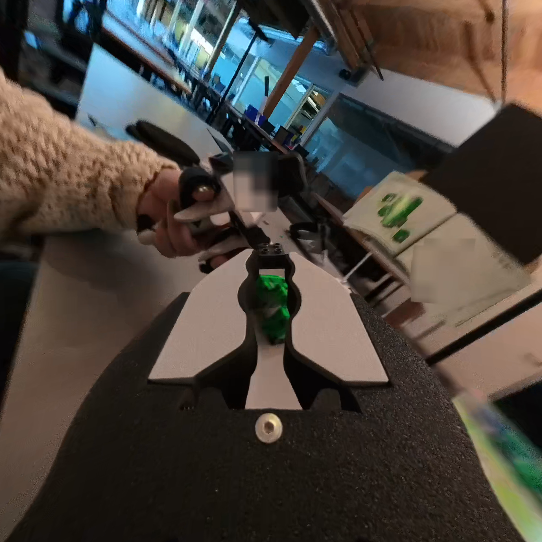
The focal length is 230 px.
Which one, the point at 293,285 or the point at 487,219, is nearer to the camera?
the point at 293,285

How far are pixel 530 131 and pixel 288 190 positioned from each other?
633 mm

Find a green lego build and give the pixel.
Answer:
(272, 308)

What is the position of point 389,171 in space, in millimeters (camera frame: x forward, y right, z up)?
(4356, 2279, 1912)

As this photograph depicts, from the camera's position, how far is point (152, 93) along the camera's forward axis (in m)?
1.169

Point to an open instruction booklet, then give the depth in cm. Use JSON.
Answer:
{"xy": [396, 211], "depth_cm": 54.4}

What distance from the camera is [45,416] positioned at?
14.9 centimetres

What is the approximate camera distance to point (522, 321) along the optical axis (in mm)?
2719

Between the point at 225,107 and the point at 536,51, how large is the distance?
440.4 cm

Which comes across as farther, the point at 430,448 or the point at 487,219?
the point at 487,219

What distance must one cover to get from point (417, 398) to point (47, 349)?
240 mm

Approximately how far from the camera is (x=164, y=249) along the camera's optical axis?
0.232m

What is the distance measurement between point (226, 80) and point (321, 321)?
6538 millimetres

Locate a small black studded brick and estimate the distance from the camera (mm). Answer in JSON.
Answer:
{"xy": [271, 249], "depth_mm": 141}

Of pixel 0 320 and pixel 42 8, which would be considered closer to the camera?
pixel 0 320

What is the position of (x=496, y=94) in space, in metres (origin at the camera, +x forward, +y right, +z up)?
(3.144, 3.113, 2.437)

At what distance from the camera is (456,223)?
510mm

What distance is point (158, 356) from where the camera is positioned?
0.068 m

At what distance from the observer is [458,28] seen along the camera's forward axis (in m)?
3.139

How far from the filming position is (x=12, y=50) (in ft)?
1.486

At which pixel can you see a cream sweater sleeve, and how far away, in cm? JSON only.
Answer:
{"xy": [58, 164], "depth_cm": 21.5}
